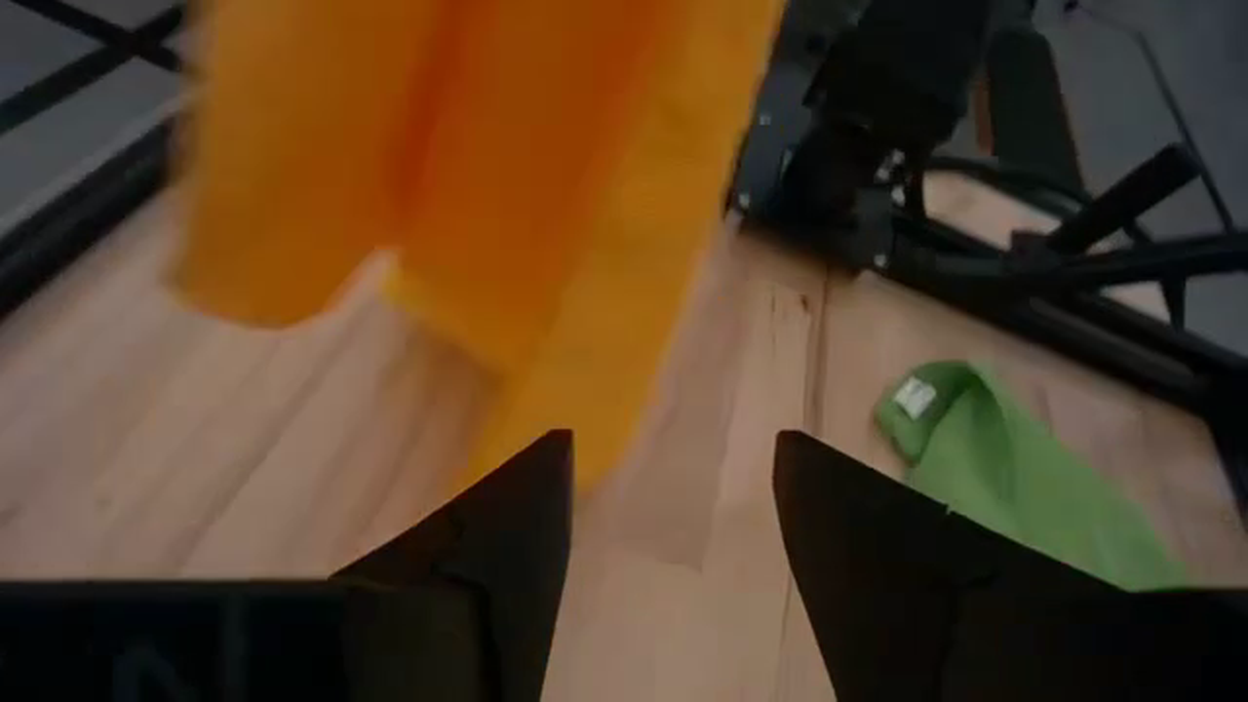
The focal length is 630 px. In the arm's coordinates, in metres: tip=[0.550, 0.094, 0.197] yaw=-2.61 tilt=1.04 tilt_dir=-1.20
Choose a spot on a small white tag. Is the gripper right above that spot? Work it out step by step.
Small white tag: at (917, 392)
Spot straight below the gripper: (523, 692)
Offset right in the image ≈ 0.227 m
Offset up in the image ≈ 0.179 m
Image right, in the arm's axes = (cos(yaw), sin(yaw)) = (cos(-2.61), sin(-2.61)) = (-0.862, -0.507)
Image up, in the arm's axes = (-sin(yaw), cos(yaw)) = (0.507, -0.862)
Move = offset right · image right + offset up · image up = 0.227 · (-0.862, -0.507) + 0.179 · (0.507, -0.862) = (-0.105, -0.269) m
New position = tip + move = (0.550, 0.094) + (-0.105, -0.269) = (0.445, -0.175) m
Distance to move = √((-0.105)² + (-0.269)²) = 0.289 m
Lined up (within 0.02 m)? 0.289 ≥ 0.02, so no
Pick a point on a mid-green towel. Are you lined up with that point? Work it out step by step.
Mid-green towel: at (985, 457)
Spot straight below the gripper: (523, 692)
Offset right in the image ≈ 0.257 m
Offset up in the image ≈ 0.134 m
Image right, in the arm's axes = (cos(yaw), sin(yaw)) = (cos(-2.61), sin(-2.61)) = (-0.862, -0.507)
Image up, in the arm's axes = (-sin(yaw), cos(yaw)) = (0.507, -0.862)
Move = offset right · image right + offset up · image up = 0.257 · (-0.862, -0.507) + 0.134 · (0.507, -0.862) = (-0.154, -0.246) m
New position = tip + move = (0.550, 0.094) + (-0.154, -0.246) = (0.396, -0.152) m
Distance to move = √((-0.154)² + (-0.246)²) = 0.290 m
Lined up (within 0.02 m)? 0.290 ≥ 0.02, so no
